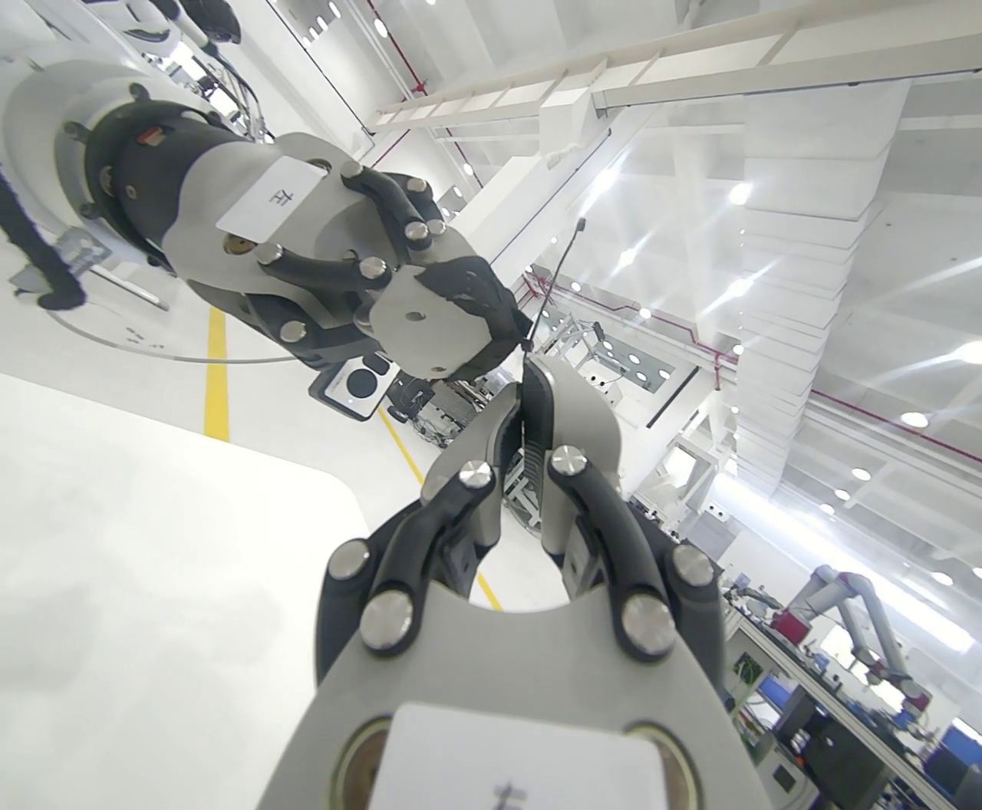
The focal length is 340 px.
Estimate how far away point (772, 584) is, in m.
5.229
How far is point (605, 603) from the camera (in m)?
0.061
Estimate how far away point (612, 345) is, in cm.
719.3
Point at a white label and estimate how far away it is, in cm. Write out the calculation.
Pixel: (288, 181)
Edges: (237, 236), (307, 163)
Size in pixels = √((307 - 237)² + (236 - 163)²) = 101 px
True size ≈ 3.8 cm
Depth = focal length · true size / size in pixels = 340 · 3.8 / 101 = 12.8 cm
